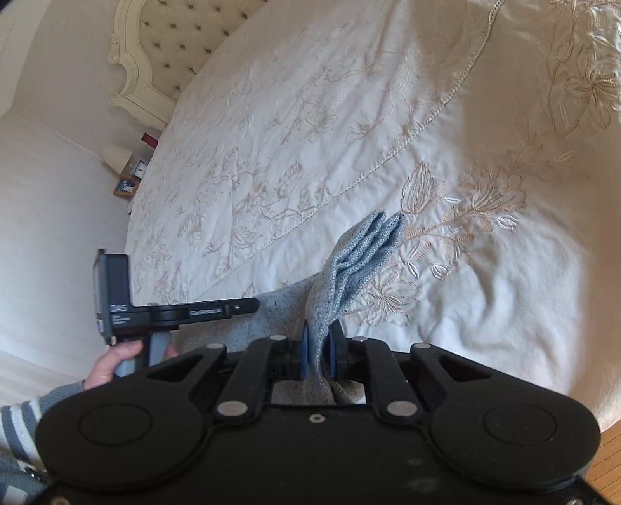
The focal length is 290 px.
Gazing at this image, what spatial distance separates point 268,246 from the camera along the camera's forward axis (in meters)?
0.40

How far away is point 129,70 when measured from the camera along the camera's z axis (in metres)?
1.38

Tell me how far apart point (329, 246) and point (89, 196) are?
2.34m

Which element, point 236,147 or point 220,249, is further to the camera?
point 236,147

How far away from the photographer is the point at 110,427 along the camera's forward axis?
41 millimetres

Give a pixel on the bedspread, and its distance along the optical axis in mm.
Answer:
(311,136), 447 mm

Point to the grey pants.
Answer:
[351,268]

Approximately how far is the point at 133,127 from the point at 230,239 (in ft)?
7.15

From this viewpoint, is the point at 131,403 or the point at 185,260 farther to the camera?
the point at 185,260

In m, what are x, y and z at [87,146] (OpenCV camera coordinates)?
(-2.034, -0.985, 1.782)

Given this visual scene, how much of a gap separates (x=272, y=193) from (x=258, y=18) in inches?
56.64

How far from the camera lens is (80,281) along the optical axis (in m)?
1.42

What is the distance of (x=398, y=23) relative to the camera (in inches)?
13.87

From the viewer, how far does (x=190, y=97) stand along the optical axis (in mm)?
1367

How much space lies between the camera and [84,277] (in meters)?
1.47

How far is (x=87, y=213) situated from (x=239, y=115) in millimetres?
1811

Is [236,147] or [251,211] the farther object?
[236,147]

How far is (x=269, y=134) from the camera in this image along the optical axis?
552 millimetres

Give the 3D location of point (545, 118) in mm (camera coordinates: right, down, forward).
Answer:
(179, -111, 154)
